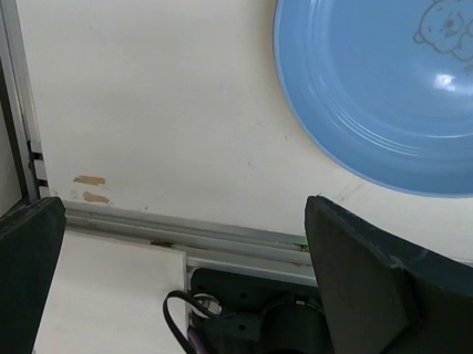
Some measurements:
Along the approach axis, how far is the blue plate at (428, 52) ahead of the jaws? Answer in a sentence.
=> To be level with the blue plate at (428, 52), the gripper must still advance 131 mm.
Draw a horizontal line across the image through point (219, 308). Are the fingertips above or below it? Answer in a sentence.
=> In the image, the fingertips are above point (219, 308).
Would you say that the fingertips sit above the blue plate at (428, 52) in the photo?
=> No.
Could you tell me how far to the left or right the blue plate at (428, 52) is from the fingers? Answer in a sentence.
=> Measured sideways from the fingers, the position of the blue plate at (428, 52) is 146 mm right.
